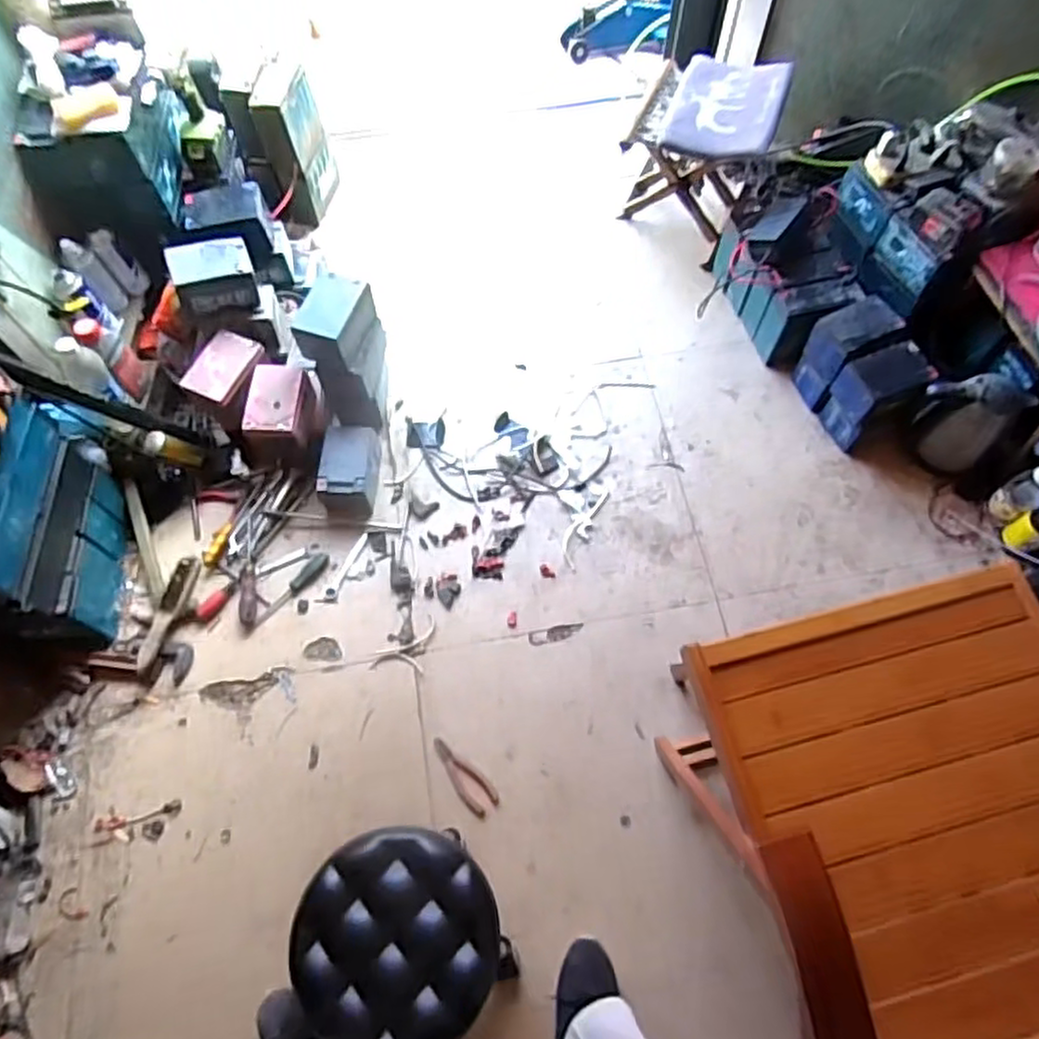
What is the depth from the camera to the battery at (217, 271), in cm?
145.3
